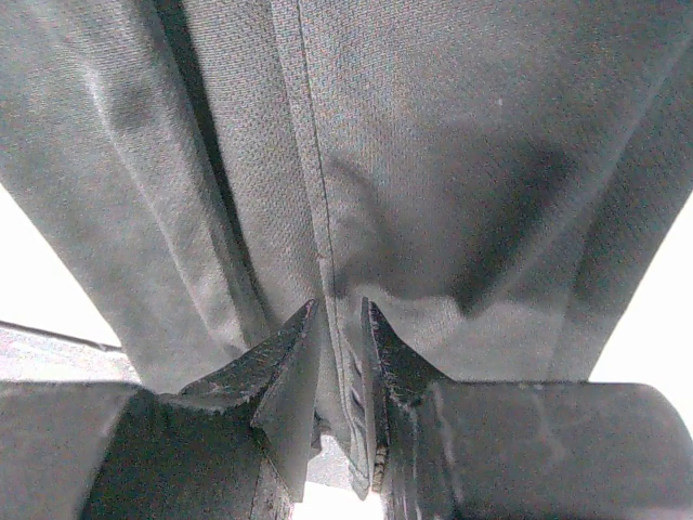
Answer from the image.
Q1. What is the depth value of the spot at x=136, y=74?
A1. Roughly 11.5 centimetres

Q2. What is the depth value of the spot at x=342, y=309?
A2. Roughly 16.4 centimetres

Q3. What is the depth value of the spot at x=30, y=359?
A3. Roughly 26.1 centimetres

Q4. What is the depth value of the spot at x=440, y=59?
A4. Roughly 10.1 centimetres

